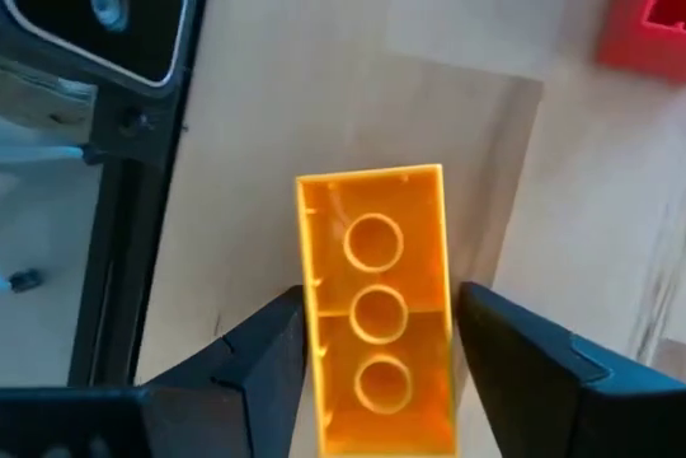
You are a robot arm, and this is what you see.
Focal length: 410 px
To slide the red block at 671,38 toward the long orange block at 372,210, which way should I push it, right or left, from the camera's view? left
If the photo were cut vertically halfway between the red block at 671,38 and the long orange block at 372,210, would the long orange block at 372,210 be on the left or right piece? left
